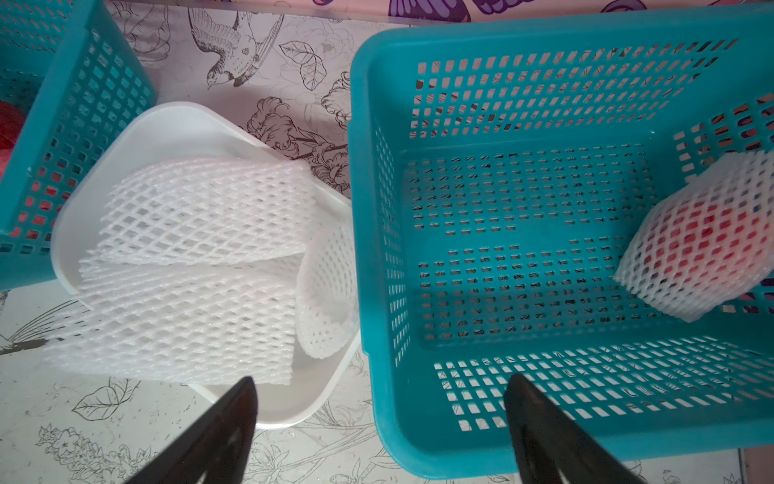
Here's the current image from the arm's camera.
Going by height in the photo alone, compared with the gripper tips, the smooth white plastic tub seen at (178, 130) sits higher.
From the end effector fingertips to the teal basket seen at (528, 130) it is 28 cm.
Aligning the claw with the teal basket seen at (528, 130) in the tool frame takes 15 cm right and 6 cm up.
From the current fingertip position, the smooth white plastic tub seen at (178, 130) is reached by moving 18 cm left, 6 cm up and 19 cm forward.
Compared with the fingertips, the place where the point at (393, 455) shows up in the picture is lower.
